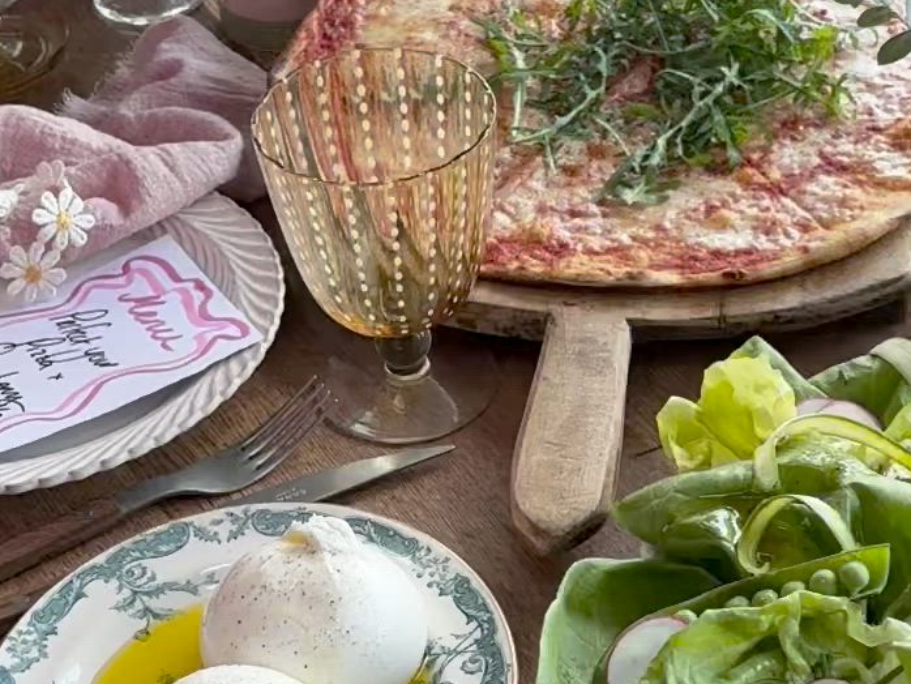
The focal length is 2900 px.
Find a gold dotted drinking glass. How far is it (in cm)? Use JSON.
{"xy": [388, 223], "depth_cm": 110.7}
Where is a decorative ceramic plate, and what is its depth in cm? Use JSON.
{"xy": [154, 591], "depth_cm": 107.7}
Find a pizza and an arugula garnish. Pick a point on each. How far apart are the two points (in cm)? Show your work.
Pizza: at (701, 205), depth: about 125.3 cm
Arugula garnish: at (679, 63), depth: about 132.0 cm
Gap in the image plane: about 7.0 cm
Depth gap = 132.0 - 125.3 = 6.7 cm
Distance = sqrt(gap in the image plane^2 + depth gap^2) = sqrt(7.0^2 + 6.7^2) = 9.7 cm
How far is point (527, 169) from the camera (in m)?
1.276
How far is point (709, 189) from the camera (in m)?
1.264
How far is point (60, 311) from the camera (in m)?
1.219
